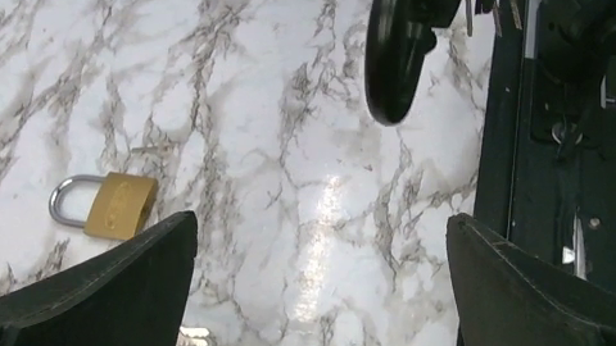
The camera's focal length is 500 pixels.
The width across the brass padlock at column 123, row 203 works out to 6.0cm.
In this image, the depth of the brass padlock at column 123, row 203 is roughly 48.0cm.
